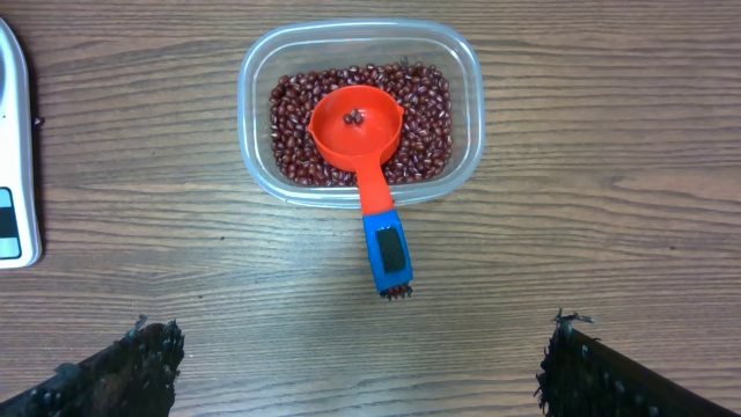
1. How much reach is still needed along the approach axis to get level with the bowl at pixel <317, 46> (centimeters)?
20.4 centimeters in the pointing direction.
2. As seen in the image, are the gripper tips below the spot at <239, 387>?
No.
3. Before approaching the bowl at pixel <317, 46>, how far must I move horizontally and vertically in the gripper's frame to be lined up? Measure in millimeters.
The alignment correction needed for the bowl at pixel <317, 46> in the gripper's own frame is 35 millimeters left and 64 millimeters up.
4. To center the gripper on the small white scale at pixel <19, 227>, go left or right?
My answer: left.
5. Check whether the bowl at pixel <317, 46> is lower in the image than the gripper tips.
No.
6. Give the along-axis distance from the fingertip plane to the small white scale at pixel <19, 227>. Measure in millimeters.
I'd say 178 millimeters.
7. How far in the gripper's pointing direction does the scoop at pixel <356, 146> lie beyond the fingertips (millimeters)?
Close to 189 millimeters.
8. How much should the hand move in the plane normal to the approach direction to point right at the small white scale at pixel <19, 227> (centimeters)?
Move the gripper 26.7 centimeters left and 6.1 centimeters down.
